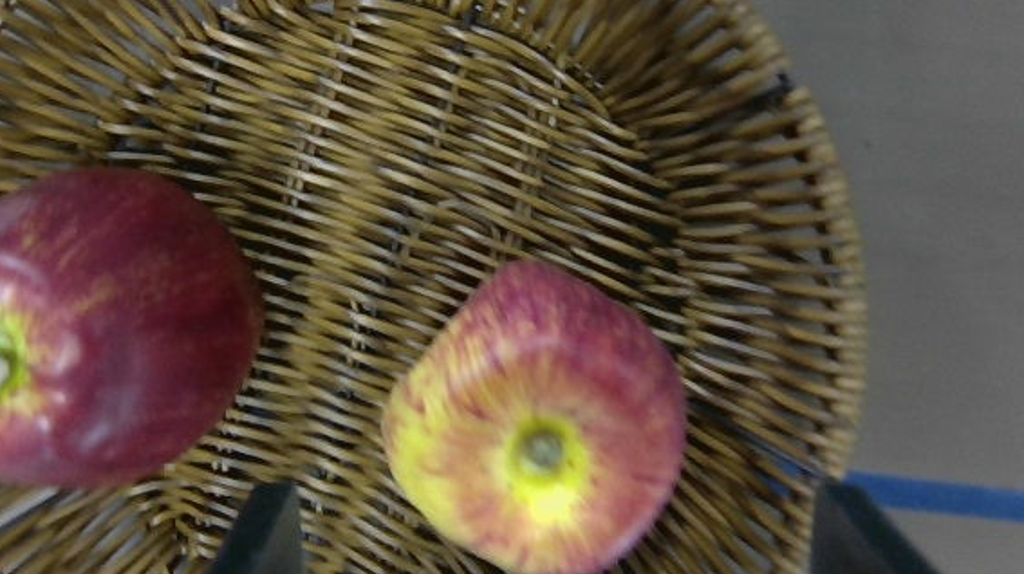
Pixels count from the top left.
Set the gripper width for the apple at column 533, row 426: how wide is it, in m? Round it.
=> 0.07 meters
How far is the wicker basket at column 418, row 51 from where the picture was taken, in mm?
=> 251 millimeters
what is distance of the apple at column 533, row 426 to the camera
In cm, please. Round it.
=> 19 centimeters
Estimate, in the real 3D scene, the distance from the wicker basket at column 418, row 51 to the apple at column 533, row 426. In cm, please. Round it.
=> 12 centimeters
